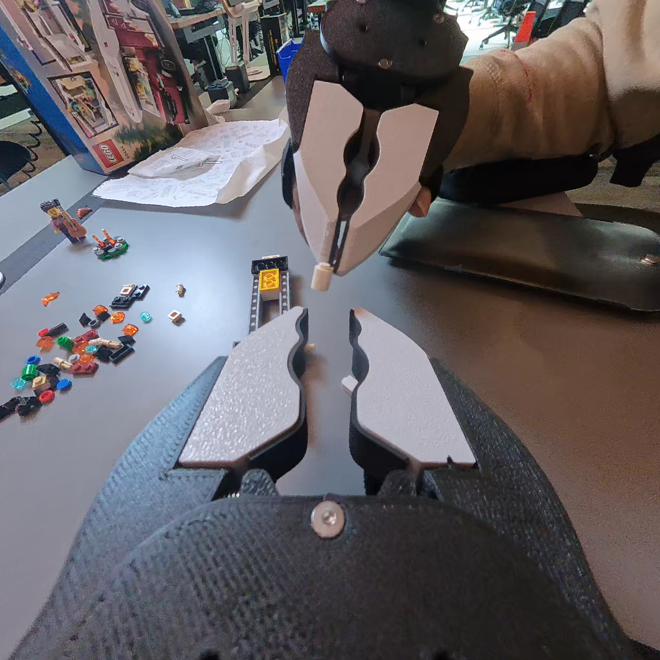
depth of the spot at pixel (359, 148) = 144 mm
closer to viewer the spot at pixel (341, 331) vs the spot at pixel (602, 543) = the spot at pixel (602, 543)
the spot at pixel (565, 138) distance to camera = 262 mm
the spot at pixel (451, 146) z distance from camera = 132 mm
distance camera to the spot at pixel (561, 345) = 188 mm
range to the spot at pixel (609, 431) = 153 mm
